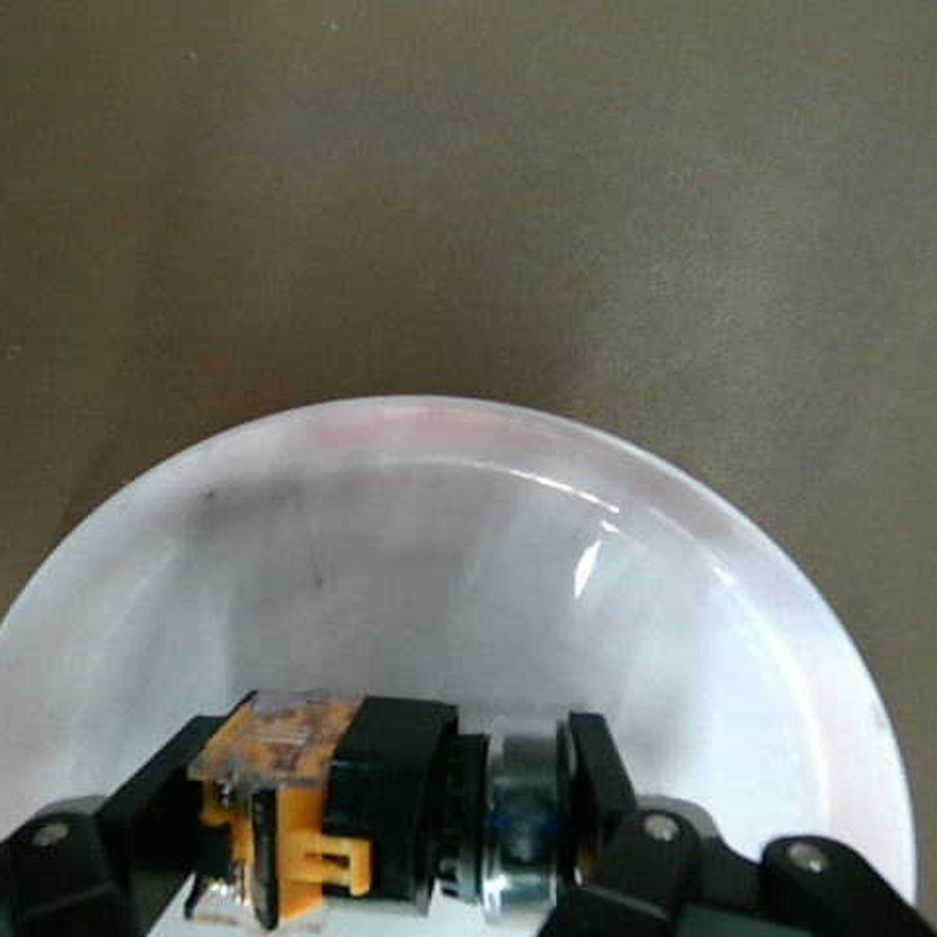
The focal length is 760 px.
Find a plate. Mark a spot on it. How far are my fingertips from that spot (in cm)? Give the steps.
Where the fingertips would meet: pixel (402, 746), depth ≈ 16.4 cm
Plate: pixel (488, 557), depth ≈ 15.4 cm
Forward = object depth - fingertip depth = 15.4 - 16.4 = -1.0 cm
Right of the fingertips ≈ 1.8 cm
Down from the fingertips ≈ -4.2 cm
Straight-line distance = √(forward² + right² + down²) = √((-1.0)² + 1.8² + (-4.2)²) = 4.7 cm
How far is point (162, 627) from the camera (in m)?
0.158
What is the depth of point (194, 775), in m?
0.129
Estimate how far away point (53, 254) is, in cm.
15.4
